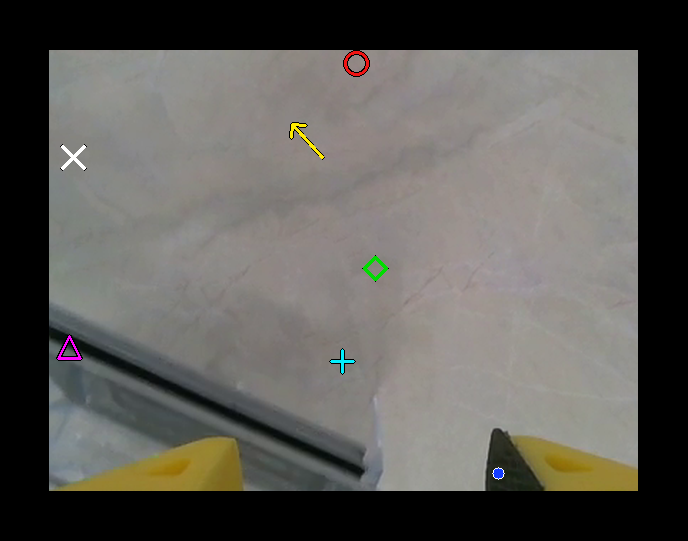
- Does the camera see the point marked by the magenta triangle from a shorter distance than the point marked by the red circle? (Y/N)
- Y
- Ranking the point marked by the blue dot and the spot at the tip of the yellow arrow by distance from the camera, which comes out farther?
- the spot at the tip of the yellow arrow
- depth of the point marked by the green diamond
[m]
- 0.241 m
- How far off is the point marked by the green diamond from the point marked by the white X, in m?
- 0.141 m
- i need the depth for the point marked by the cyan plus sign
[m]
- 0.241 m
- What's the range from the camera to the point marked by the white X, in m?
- 0.248 m
